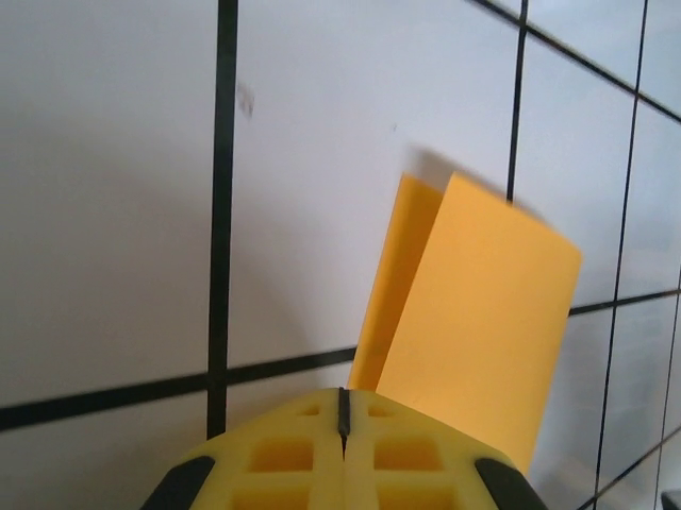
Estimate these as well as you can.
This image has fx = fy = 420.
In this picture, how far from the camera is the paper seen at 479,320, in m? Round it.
The depth is 0.13 m.

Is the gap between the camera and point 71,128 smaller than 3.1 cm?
no

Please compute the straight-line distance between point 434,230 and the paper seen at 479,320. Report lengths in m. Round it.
About 0.04 m, straight-line.

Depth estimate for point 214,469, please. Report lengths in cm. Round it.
6 cm, roughly.

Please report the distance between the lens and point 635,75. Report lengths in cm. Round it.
The camera is 19 cm from point 635,75.

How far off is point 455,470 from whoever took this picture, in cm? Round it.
I'd say 6 cm.

